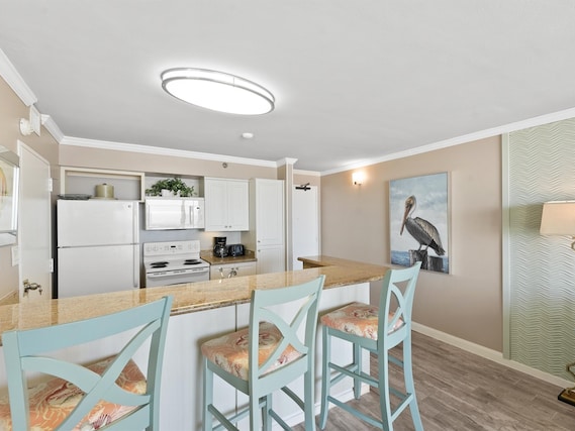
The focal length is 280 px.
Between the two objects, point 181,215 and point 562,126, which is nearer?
point 562,126

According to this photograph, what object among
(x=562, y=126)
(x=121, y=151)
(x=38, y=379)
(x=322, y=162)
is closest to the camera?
(x=38, y=379)

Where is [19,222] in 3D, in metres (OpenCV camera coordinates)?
(-1.93, 0.05, 1.97)

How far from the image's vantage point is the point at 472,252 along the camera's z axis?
3.04m

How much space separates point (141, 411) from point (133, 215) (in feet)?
8.72

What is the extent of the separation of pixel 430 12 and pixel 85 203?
3385mm

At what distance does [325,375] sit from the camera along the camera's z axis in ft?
6.07

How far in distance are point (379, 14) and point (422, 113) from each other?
1.40 metres

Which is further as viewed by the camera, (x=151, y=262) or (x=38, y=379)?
(x=151, y=262)

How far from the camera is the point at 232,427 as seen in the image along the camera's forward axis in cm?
133

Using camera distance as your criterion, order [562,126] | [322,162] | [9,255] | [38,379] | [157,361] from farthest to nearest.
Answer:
[322,162] → [562,126] → [9,255] → [38,379] → [157,361]

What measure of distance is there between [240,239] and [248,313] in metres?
2.89

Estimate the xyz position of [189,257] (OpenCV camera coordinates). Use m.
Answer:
(-1.42, 0.61, 4.00)

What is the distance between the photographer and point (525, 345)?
2655 mm

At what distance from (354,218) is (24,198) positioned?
3.96 m

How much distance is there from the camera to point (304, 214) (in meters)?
5.20

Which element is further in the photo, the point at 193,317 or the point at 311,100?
the point at 311,100

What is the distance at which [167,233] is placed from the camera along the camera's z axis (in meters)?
3.92

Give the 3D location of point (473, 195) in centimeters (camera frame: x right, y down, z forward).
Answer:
(199, -22, 303)

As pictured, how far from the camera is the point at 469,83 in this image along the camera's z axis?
1.90 meters

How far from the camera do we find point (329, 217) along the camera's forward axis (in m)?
5.11

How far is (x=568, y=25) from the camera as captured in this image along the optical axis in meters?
1.35

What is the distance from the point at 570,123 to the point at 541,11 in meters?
1.71
